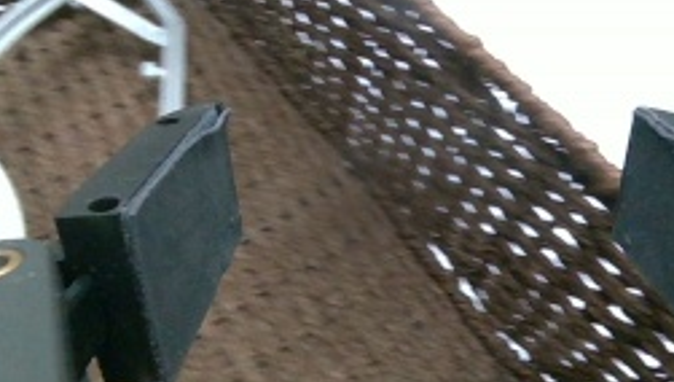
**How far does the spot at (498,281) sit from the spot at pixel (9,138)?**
23.3 cm

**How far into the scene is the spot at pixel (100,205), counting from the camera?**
8.2 cm

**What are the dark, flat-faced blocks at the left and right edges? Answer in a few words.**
The gripper's fingers

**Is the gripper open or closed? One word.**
Open

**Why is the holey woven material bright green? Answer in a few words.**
It's brown, not green.

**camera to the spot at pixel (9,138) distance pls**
28.9 cm

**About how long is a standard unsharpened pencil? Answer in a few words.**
About 19 cm

